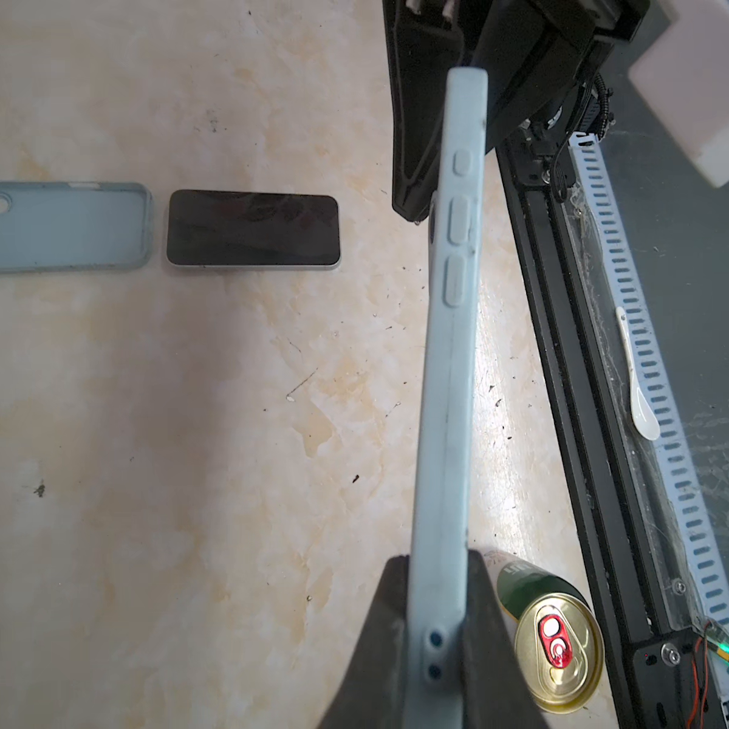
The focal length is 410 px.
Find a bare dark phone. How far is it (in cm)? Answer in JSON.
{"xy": [228, 229], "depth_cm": 36.6}
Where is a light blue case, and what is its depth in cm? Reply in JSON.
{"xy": [5, 226], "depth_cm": 33.8}
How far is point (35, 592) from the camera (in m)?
0.279
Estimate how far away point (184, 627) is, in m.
0.289
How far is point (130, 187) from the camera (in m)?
0.365
